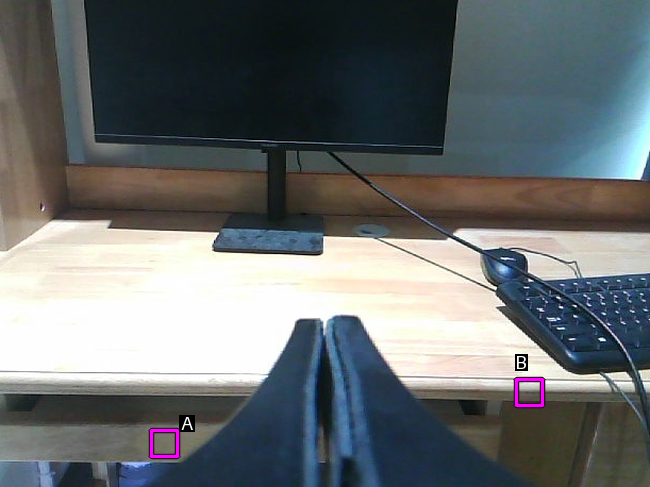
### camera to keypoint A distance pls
57 cm

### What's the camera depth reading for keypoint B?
53 cm

